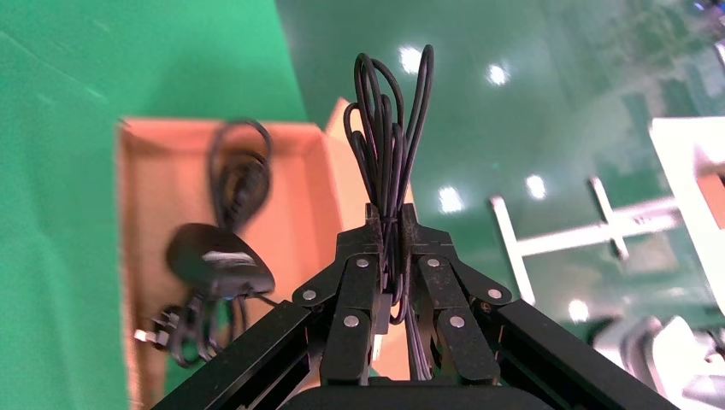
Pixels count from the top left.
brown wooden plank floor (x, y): Not in this picture
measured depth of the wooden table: Wooden table not visible
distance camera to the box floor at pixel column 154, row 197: 35 cm
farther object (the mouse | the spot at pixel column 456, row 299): The mouse
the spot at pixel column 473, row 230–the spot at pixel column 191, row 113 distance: 42 cm
